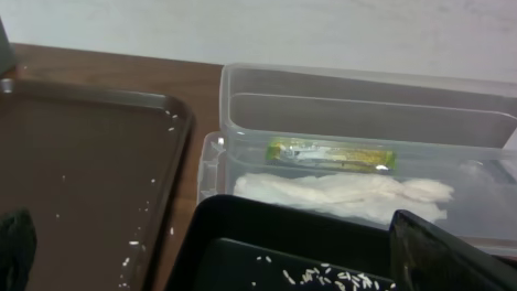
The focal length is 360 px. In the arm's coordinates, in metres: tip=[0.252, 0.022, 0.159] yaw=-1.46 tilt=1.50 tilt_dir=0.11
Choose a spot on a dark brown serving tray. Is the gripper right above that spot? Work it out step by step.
Dark brown serving tray: at (66, 150)
Spot straight below the gripper: below the picture
Gap right in the picture ≈ -0.149 m
Gap up in the picture ≈ 0.251 m
Picture right, in the arm's axes = (cos(yaw), sin(yaw)) = (cos(-1.46), sin(-1.46)) = (0.111, -0.994)
Picture up, in the arm's axes = (-sin(yaw), cos(yaw)) = (0.994, 0.111)
Move = gap right × picture right + gap up × picture up = -0.149 × (0.111, -0.994) + 0.251 × (0.994, 0.111) = (0.233, 0.176) m
New position = tip + move = (0.252, 0.022) + (0.233, 0.176) = (0.485, 0.198) m
Length of the move = √(0.233² + 0.176²) = 0.292 m
Lined up (within 0.02 m)? 0.292 ≥ 0.02, so no
